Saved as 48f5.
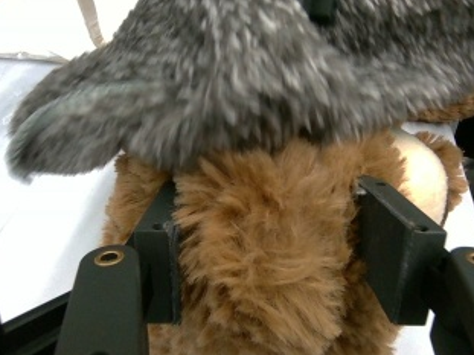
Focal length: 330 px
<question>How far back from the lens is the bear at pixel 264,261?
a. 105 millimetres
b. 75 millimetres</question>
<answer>b. 75 millimetres</answer>
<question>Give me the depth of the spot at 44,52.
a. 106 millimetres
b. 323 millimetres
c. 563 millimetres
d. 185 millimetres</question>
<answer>b. 323 millimetres</answer>
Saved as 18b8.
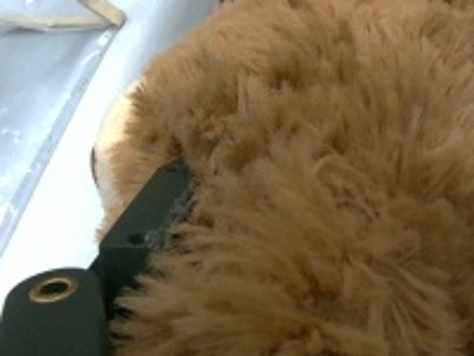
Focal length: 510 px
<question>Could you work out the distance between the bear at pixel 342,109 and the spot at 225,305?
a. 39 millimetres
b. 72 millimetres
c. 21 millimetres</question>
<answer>a. 39 millimetres</answer>
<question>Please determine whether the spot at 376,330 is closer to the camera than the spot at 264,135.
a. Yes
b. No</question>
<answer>a. Yes</answer>
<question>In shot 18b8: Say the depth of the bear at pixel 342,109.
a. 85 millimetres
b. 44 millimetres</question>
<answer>a. 85 millimetres</answer>
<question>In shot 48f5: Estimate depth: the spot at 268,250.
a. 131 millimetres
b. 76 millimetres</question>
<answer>b. 76 millimetres</answer>
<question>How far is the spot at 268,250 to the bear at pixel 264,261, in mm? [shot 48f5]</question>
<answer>3 millimetres.</answer>
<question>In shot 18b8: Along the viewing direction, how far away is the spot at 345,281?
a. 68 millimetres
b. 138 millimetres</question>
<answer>a. 68 millimetres</answer>
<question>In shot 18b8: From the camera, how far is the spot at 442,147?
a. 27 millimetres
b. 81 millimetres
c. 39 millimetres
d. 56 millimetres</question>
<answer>b. 81 millimetres</answer>
